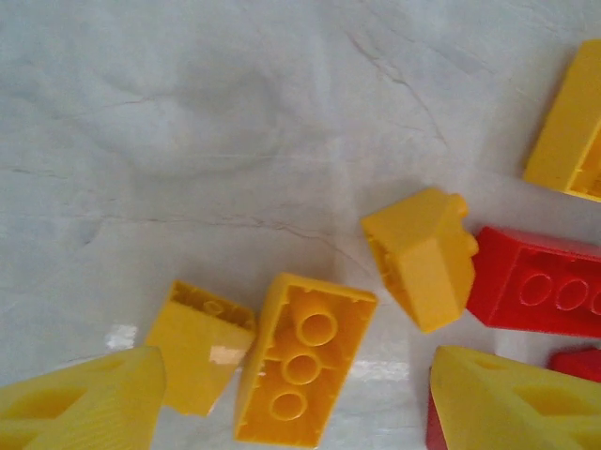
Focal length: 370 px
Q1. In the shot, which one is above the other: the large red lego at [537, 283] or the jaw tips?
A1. the large red lego at [537, 283]

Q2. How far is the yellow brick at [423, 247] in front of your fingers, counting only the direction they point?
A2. 2.3 cm

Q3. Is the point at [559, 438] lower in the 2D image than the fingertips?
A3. yes

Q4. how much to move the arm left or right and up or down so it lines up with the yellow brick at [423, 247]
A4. 3.6 cm to the right, 2.1 cm up

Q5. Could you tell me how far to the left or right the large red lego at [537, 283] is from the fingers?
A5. 8.4 cm to the right

